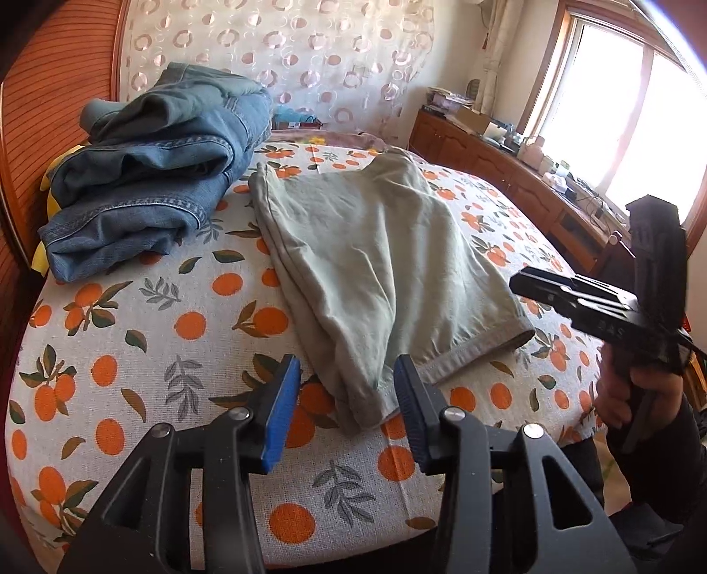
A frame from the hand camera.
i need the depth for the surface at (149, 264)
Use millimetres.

Depth: 168 mm.

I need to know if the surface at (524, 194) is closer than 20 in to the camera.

nope

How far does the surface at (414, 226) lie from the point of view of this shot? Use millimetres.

Close to 236 mm.

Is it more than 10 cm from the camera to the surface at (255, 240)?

yep

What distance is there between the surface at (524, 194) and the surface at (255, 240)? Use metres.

Looks like 1.583 m.

